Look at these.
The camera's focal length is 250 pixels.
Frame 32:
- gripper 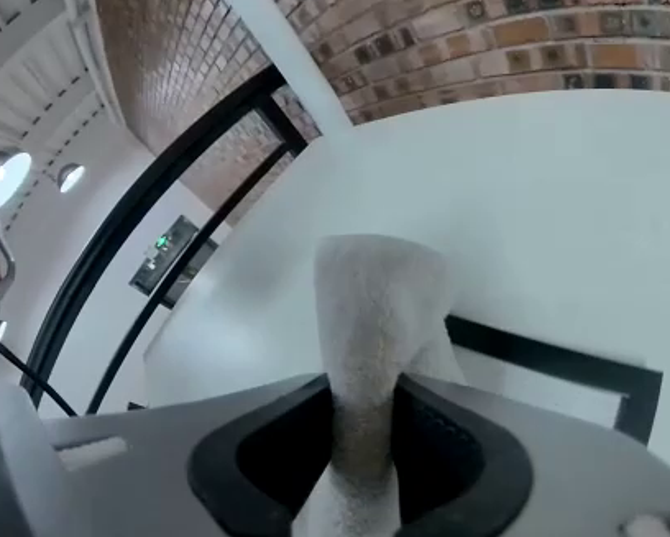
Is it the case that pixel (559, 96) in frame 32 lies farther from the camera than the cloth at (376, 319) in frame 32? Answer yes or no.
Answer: Yes.
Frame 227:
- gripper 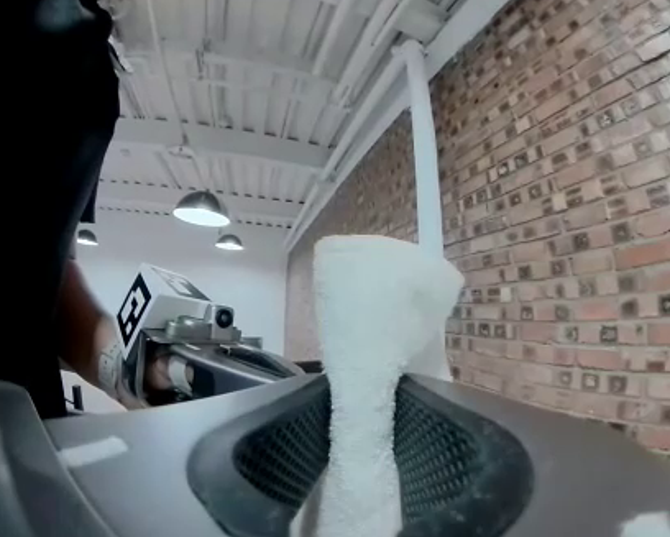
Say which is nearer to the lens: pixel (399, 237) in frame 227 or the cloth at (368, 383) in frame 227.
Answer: The closer one is the cloth at (368, 383) in frame 227.
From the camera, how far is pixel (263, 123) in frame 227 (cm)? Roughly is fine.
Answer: Around 216cm.
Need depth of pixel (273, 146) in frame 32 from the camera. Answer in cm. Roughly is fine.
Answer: The depth is 128cm.
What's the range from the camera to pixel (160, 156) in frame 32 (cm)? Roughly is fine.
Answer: The camera is 57cm from pixel (160, 156) in frame 32.
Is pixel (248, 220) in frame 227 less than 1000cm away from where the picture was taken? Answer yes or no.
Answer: Yes.
